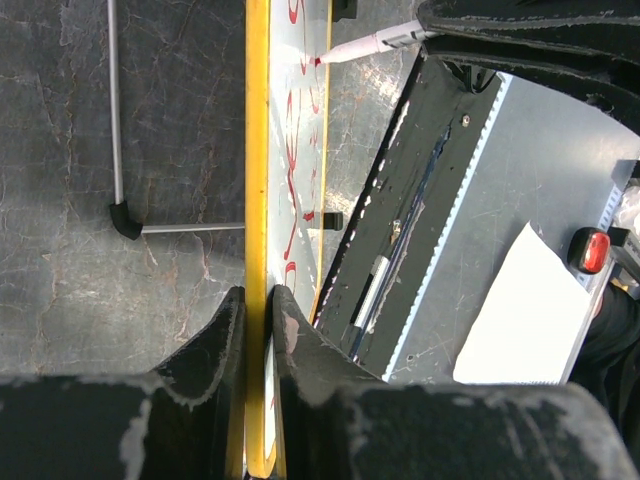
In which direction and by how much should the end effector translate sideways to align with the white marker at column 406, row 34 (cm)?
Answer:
Right by 6.7 centimetres.
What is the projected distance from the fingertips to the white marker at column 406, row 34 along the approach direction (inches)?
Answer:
4.6 inches.
